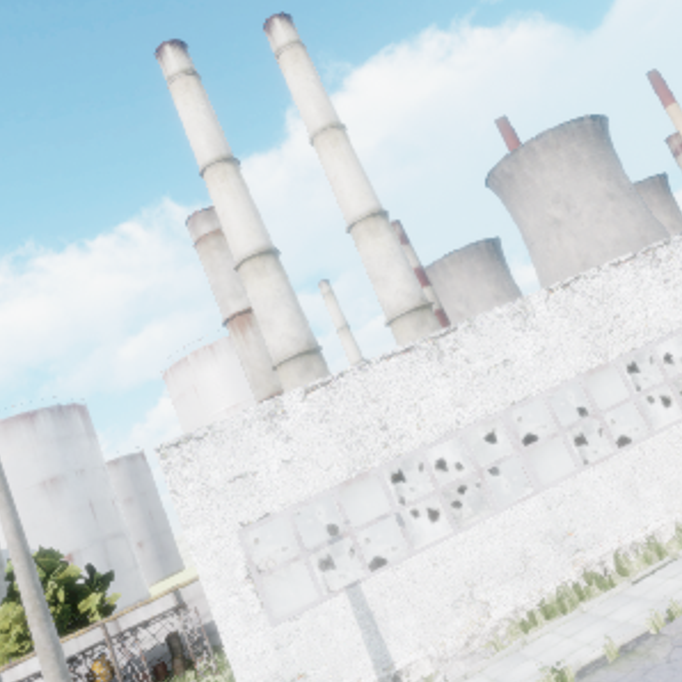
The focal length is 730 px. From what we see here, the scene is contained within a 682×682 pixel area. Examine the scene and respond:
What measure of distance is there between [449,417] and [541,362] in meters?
3.31

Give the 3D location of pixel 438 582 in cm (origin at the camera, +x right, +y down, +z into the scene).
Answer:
(263, 626, 1977)

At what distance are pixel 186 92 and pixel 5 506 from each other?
3450cm

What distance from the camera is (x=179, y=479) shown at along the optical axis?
19.6m

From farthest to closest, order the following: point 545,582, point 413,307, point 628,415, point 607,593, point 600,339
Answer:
point 413,307, point 628,415, point 600,339, point 545,582, point 607,593

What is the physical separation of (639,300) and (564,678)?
477 inches

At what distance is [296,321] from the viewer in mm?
40545

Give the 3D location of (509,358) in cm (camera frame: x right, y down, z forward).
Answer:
(501, 45, 2143)

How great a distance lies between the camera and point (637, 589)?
18.1 meters

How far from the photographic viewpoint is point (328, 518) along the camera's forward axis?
3765 centimetres

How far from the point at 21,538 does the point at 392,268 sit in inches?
1199

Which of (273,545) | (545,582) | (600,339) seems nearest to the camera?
(545,582)

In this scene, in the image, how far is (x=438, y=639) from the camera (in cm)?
1947

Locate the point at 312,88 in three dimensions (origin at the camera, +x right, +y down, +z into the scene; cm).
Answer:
(-167, -1570, 4415)

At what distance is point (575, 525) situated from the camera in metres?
20.5

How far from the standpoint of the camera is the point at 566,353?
21.7 m

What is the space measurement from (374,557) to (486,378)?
862 cm

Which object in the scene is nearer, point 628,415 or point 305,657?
point 305,657

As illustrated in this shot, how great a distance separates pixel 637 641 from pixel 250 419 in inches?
418

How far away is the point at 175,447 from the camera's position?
1975 centimetres

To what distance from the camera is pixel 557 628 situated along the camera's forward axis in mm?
18076

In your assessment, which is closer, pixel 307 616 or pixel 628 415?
pixel 307 616
